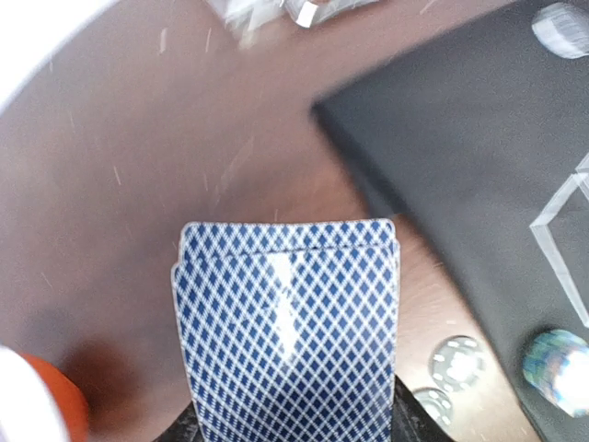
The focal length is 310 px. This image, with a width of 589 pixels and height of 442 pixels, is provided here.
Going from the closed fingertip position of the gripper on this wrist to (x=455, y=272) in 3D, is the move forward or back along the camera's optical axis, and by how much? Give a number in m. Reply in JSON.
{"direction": "forward", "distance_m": 0.080}

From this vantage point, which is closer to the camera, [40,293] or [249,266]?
[249,266]

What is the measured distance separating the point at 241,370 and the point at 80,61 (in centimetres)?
41.7

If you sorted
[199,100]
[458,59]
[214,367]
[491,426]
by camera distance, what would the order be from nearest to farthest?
[214,367] < [491,426] < [458,59] < [199,100]

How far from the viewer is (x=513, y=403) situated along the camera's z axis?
160 mm

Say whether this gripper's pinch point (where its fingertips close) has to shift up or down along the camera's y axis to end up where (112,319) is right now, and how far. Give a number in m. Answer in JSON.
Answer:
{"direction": "down", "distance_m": 0.021}

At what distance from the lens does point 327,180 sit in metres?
0.20

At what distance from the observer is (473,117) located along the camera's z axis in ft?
0.62

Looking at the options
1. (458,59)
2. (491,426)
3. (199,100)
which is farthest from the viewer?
(199,100)

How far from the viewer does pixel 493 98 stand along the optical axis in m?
0.19

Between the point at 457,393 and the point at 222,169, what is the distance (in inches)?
8.99

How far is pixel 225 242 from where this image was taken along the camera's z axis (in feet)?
0.24

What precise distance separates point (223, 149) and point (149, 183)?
6.8 cm

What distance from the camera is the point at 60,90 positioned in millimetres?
276

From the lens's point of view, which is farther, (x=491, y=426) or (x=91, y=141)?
(x=91, y=141)

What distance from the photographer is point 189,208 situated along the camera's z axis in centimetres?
21.8

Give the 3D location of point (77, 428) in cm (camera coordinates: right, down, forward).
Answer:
(-17.7, 15.5, 16.3)

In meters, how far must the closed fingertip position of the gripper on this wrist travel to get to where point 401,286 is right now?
0.11

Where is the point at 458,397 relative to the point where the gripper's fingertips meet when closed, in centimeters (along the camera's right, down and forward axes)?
(10.3, 6.0, 7.5)

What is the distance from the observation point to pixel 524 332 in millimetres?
165

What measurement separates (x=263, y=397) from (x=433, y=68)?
0.23m

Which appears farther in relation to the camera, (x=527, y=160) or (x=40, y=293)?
(x=40, y=293)

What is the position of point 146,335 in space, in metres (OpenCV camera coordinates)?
(-0.120, 0.081, 0.208)

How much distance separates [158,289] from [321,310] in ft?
0.59

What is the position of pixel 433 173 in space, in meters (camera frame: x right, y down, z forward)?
(0.082, -0.036, 0.183)

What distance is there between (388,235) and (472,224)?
132 millimetres

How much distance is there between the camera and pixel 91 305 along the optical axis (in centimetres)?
22.0
